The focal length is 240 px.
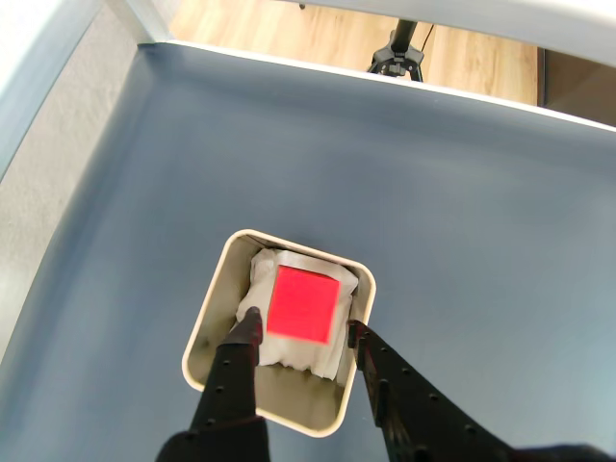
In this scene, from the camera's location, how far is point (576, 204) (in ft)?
0.66

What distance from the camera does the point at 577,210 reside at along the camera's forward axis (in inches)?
7.89

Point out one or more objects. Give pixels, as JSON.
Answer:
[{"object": "red cube", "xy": [303, 303]}, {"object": "beige box", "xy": [204, 332]}]
